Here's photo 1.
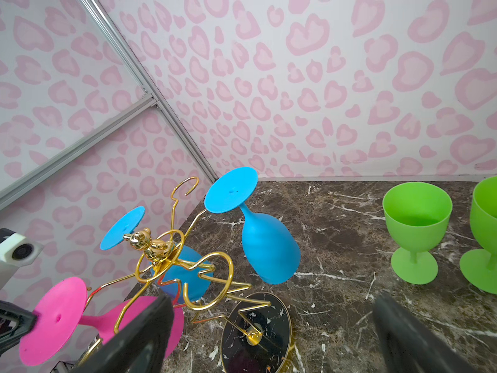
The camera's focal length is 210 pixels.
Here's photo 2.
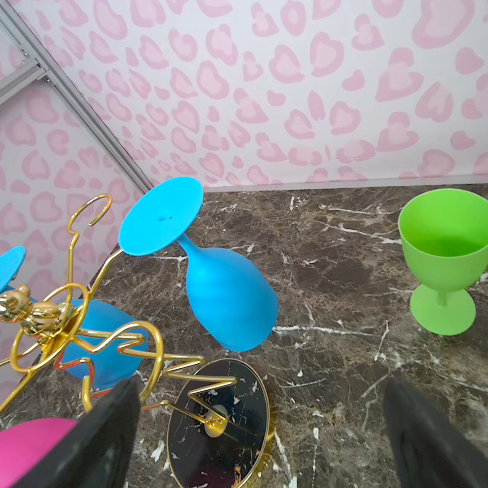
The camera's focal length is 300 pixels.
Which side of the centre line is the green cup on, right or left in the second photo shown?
Right.
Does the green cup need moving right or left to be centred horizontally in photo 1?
Left.
